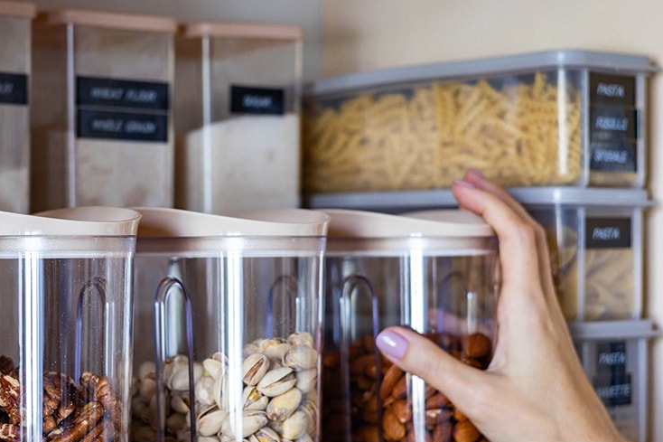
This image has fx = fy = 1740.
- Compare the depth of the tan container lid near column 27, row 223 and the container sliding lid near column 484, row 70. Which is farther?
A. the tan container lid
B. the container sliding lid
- B.
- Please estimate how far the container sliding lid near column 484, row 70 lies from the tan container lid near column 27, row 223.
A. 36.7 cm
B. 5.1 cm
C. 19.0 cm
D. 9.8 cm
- A.
